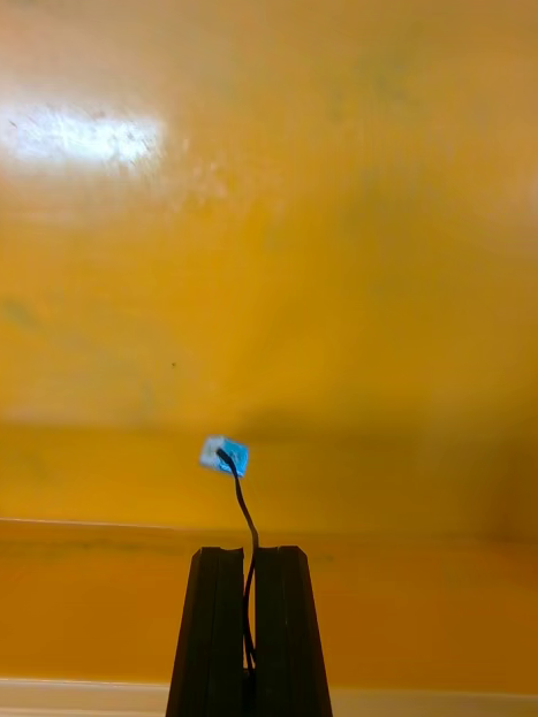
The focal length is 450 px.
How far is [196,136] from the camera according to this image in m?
0.149

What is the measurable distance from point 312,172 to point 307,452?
0.112m

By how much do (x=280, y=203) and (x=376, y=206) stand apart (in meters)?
0.034

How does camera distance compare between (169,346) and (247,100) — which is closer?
(247,100)

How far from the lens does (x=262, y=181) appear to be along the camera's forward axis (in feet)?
0.510

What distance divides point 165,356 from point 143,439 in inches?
1.55

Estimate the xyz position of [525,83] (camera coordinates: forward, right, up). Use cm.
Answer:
(14.7, 8.4, 9.0)

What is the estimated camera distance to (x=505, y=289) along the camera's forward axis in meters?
0.172

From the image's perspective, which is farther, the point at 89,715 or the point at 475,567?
the point at 475,567

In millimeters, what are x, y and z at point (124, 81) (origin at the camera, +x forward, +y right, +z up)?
(142, -47, 90)

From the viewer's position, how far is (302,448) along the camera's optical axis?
7.67 inches

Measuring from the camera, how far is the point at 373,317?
175mm

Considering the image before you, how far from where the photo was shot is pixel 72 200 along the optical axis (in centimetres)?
15.5

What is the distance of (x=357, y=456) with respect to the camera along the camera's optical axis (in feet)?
0.647

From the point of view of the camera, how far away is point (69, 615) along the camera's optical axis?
0.169 m

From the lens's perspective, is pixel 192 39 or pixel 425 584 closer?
pixel 192 39

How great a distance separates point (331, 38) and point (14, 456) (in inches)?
7.91

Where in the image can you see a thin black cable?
(245, 509)
